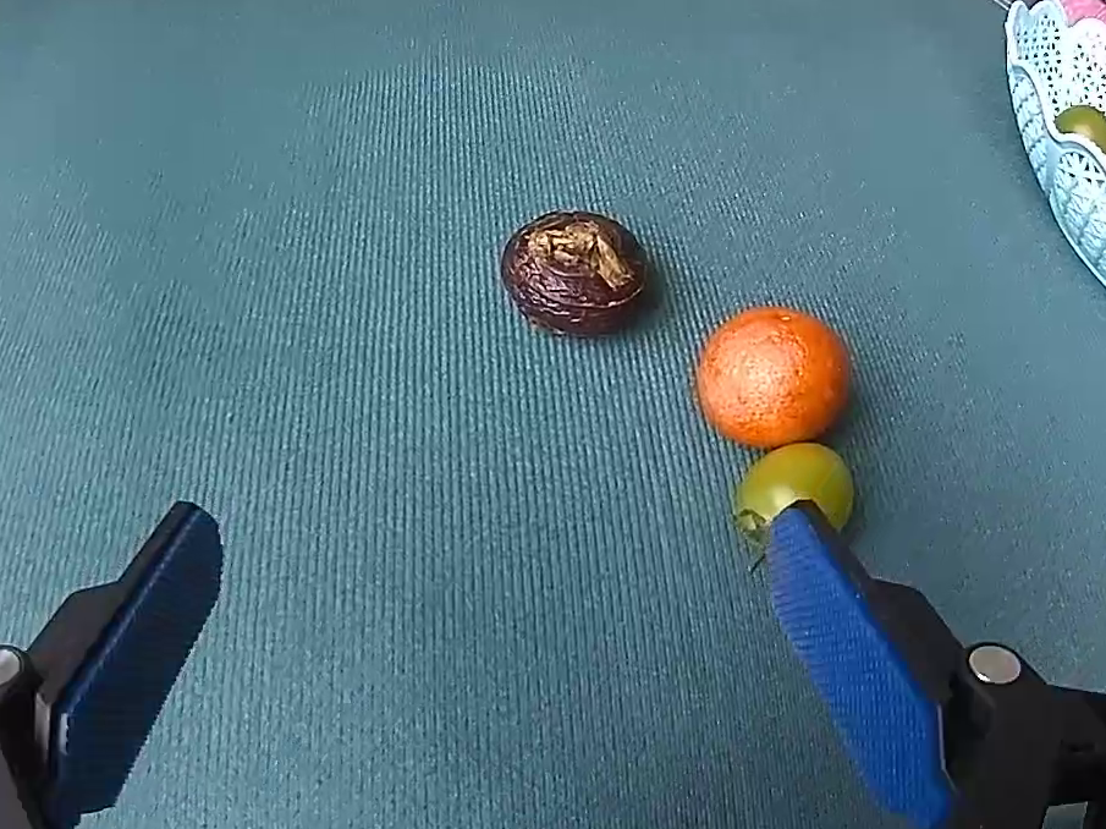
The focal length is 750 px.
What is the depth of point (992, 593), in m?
0.161
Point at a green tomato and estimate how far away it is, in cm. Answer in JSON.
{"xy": [797, 483], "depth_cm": 15.7}
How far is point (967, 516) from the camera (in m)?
0.175
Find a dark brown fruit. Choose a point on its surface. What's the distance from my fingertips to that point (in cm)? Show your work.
Where the fingertips would meet: pixel (487, 505), depth ≈ 13.1 cm
Dark brown fruit: pixel (573, 273), depth ≈ 19.6 cm
Ahead = object depth - fingertip depth = 19.6 - 13.1 = 6.5 cm
Right of the fingertips ≈ 2.3 cm
Down from the fingertips ≈ -4.4 cm
Total distance = √(ahead² + right² + down²) = √(6.5² + 2.3² + (-4.4)²) = 8.2 cm
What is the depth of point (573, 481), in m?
0.181
